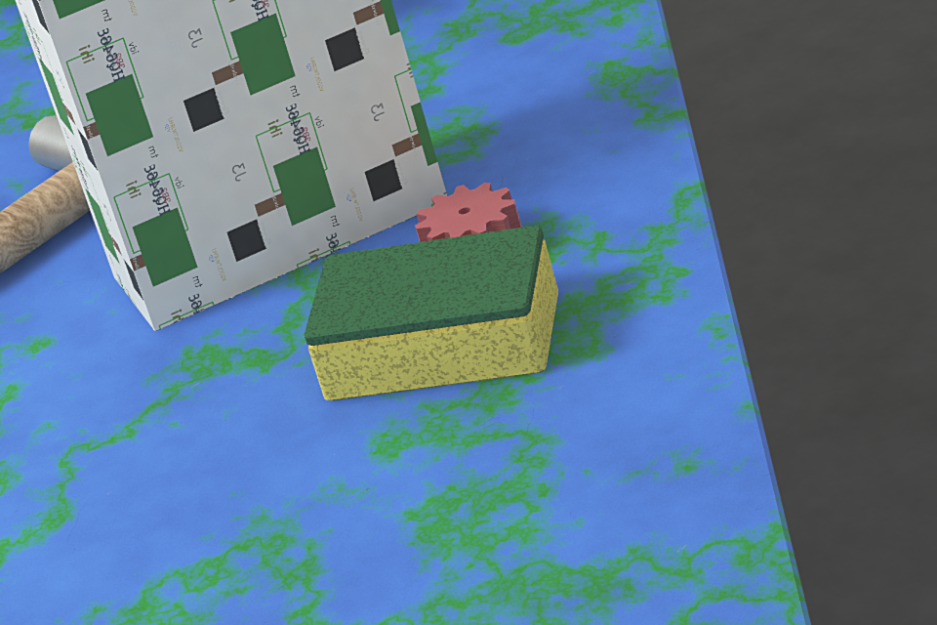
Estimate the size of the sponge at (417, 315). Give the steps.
Physical size ~ 11.4 cm
Endpoints: (305, 332), (556, 296)
Apparent size = sqrt((556 - 305)**2 + (332 - 296)**2) = 254 px
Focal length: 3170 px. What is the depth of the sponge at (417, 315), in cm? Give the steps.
Distance = focal length * physical size / apparent size = 3170 * 11.4 / 254 = 142.3 cm
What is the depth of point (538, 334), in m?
1.370
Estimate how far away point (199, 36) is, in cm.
143.0
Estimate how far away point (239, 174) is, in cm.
146.7
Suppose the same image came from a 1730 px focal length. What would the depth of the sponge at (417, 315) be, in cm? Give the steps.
Distance = focal length * physical size / apparent size = 1730 * 11.4 / 254 = 77.6 cm
